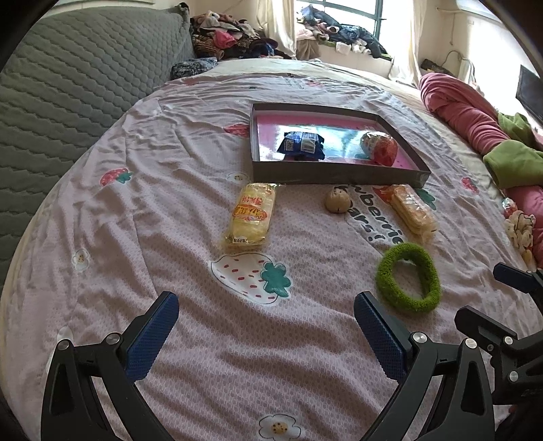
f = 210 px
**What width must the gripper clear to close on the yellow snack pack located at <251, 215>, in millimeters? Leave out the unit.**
38

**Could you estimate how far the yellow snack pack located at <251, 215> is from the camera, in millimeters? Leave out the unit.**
207

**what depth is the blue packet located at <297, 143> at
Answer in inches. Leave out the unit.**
11.5

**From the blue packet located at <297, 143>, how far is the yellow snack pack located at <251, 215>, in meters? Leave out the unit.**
0.156

